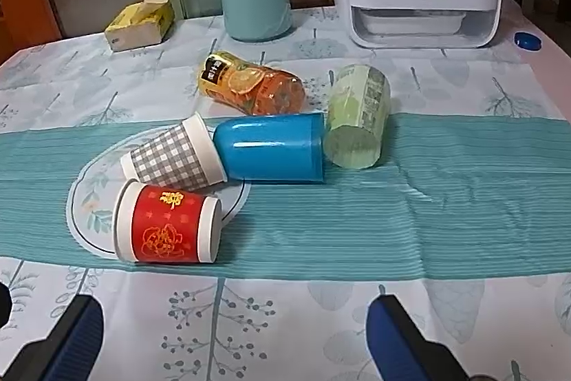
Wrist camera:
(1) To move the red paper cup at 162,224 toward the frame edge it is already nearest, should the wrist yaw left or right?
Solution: right
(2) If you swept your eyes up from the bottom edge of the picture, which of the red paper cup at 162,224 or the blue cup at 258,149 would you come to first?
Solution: the red paper cup
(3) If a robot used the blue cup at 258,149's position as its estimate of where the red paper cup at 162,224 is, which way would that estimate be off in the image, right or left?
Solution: right
